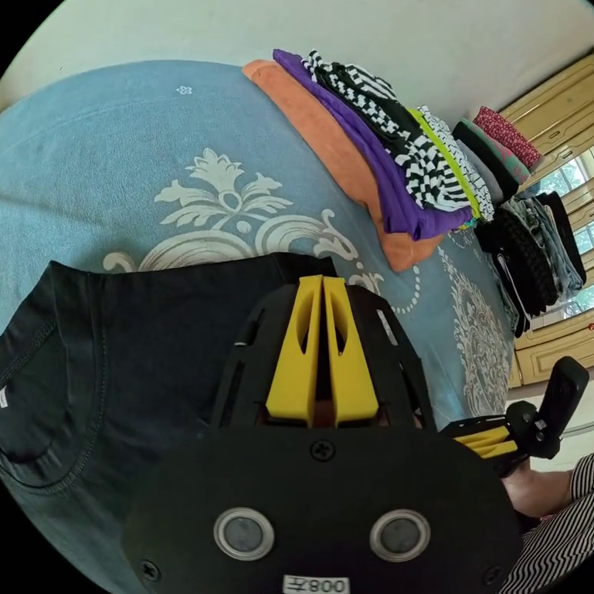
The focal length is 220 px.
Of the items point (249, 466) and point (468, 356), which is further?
point (468, 356)

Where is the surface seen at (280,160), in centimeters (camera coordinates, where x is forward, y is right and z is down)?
(24.3, -2.6, -17.2)

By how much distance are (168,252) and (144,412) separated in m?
0.12

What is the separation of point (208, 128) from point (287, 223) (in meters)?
0.16

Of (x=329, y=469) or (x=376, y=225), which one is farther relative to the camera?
(x=376, y=225)

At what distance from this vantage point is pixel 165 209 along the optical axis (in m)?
0.16

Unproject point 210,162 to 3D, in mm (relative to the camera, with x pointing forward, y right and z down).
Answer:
(195, -95, -139)

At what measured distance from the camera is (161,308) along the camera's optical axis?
0.13 meters

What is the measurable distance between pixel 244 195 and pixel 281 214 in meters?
0.04

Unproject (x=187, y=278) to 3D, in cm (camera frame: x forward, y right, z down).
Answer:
(14.9, -8.1, -1.3)

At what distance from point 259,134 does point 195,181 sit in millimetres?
125

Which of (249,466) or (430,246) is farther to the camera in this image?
(430,246)

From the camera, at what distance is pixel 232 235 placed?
188 millimetres

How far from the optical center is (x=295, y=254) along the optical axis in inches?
8.07

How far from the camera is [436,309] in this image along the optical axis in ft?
1.04

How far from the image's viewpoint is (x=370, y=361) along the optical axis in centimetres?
7.5

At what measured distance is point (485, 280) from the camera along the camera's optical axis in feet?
1.80

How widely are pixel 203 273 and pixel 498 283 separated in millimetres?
961

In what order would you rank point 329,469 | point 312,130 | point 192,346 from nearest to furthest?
point 329,469, point 192,346, point 312,130

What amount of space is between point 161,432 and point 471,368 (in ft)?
1.60

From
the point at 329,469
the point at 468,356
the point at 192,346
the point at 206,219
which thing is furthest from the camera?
the point at 468,356

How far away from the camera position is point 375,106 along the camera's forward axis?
203 millimetres

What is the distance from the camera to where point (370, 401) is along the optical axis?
63 millimetres
